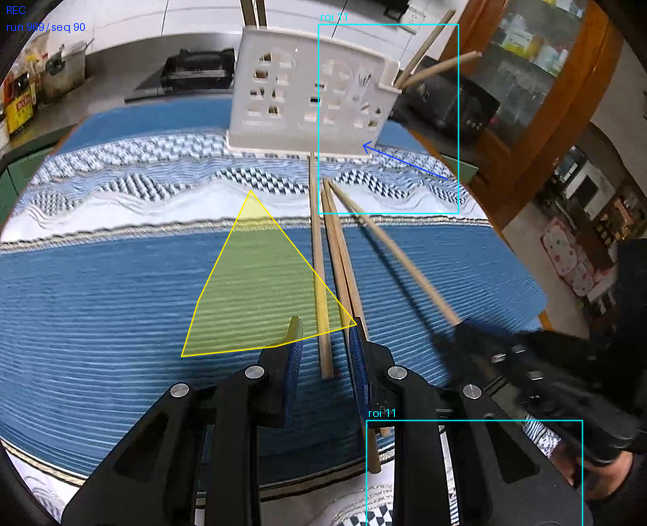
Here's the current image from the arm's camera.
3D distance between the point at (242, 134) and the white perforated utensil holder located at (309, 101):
8.0 cm
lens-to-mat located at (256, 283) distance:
16.5 cm
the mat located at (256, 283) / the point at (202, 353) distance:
6.0 cm
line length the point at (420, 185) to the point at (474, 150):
67.0 cm
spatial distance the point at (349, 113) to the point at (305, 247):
17.0 cm
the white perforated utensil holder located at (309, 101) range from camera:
22.1 cm
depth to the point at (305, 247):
19.5 cm
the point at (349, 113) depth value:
24.6 cm
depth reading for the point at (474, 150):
73.2 cm
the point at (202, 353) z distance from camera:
12.6 cm
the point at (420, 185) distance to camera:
30.6 cm
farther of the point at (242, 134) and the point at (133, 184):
the point at (242, 134)
